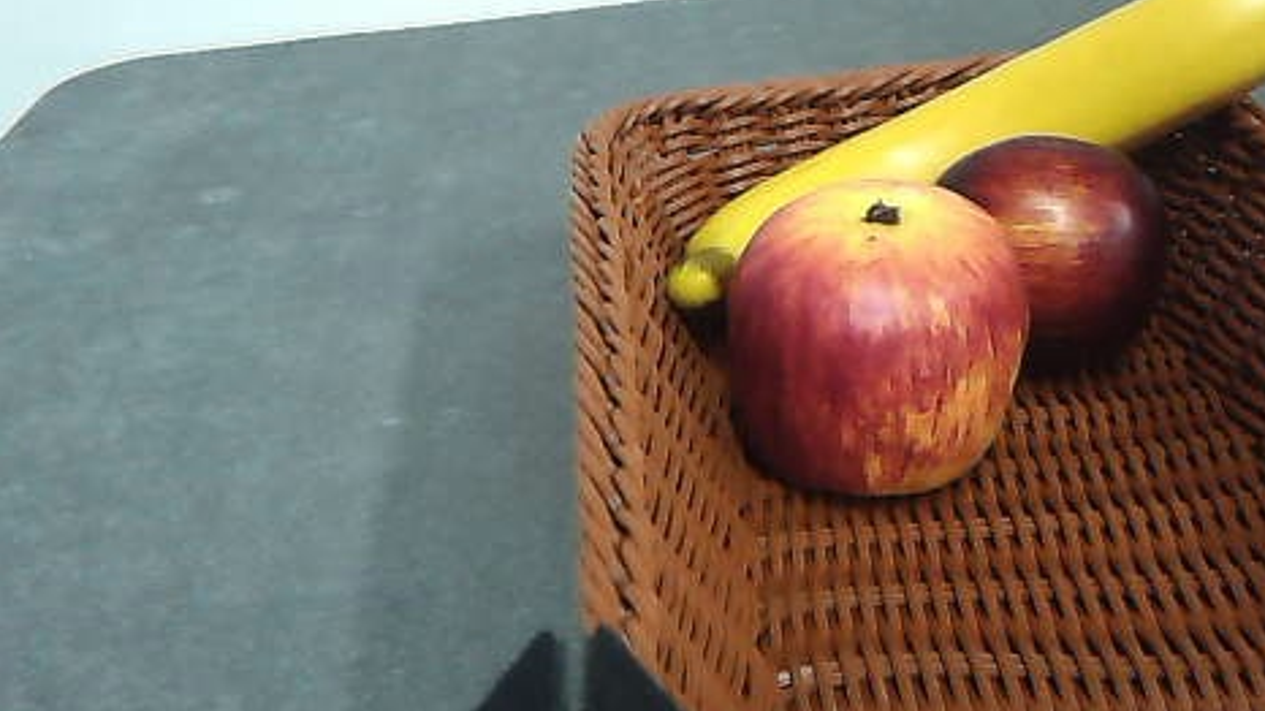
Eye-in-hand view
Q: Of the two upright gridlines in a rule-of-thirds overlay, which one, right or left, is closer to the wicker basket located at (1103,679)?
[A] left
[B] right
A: B
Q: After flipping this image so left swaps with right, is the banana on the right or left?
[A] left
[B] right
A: A
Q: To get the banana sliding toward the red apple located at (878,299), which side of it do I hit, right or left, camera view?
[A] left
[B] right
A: B
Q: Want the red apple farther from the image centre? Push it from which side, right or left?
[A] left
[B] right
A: A
